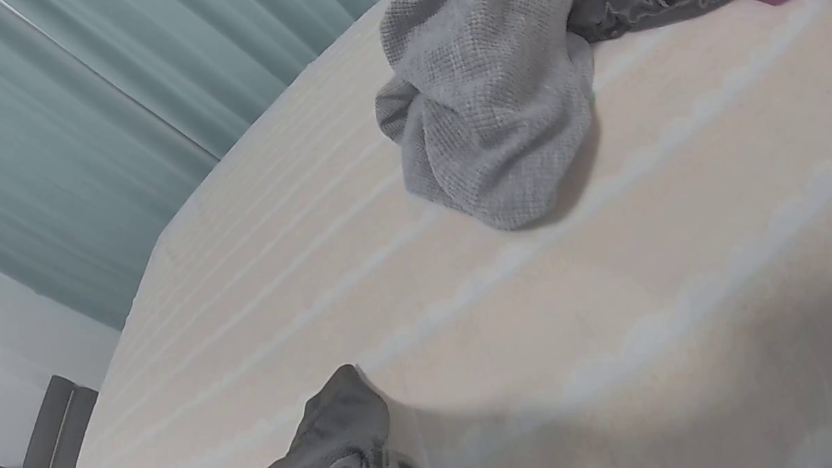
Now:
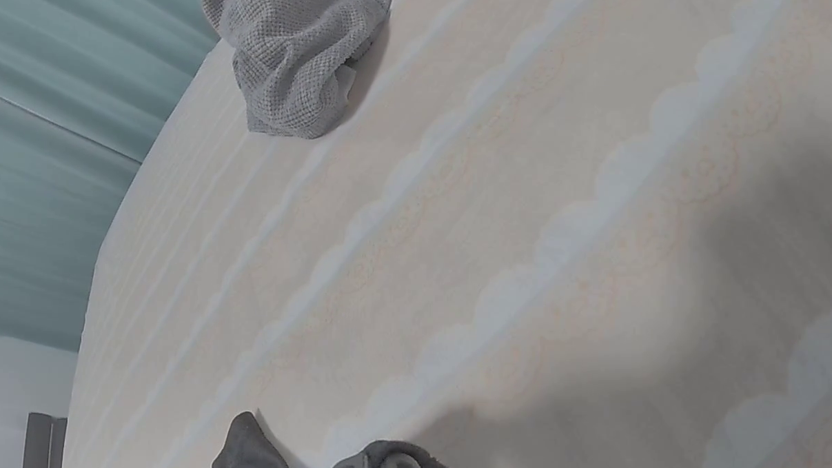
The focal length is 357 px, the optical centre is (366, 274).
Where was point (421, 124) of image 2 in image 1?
[668, 271]
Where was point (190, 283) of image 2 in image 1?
[297, 340]
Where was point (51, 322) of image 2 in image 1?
[94, 293]
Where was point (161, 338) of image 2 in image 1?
[246, 387]
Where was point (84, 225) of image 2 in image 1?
[148, 208]
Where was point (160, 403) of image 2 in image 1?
[240, 465]
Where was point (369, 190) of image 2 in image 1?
[598, 333]
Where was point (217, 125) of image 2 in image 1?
[333, 154]
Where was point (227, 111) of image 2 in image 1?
[348, 142]
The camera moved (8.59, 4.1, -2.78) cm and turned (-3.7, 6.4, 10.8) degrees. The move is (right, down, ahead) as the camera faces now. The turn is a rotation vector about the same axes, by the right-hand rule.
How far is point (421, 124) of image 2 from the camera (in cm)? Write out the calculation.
Match in image 1: (668, 271)
Lens distortion: too large to triangulate
Depth ≈ 16.7 cm
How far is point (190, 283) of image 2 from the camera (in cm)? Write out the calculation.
Match in image 1: (297, 340)
Lens distortion: too large to triangulate
Depth ≈ 31.8 cm
